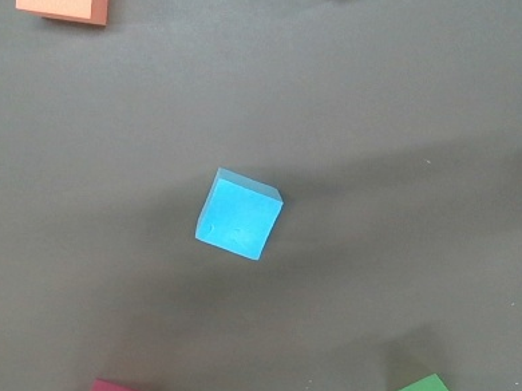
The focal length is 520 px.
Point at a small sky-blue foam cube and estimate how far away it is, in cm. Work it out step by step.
Location: (241, 208)
Opposite edges: (205, 201), (272, 228)
Span in pixels = √((272 − 205)² + (228 − 201)²) = 72 px
Actual span ≈ 6.4 cm
Distance = focal length × actual span ÷ span in pixels = 520 × 6.4 ÷ 72 = 46.2 cm
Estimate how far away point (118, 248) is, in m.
0.530
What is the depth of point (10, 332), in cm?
55.5
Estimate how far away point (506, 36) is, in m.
0.477
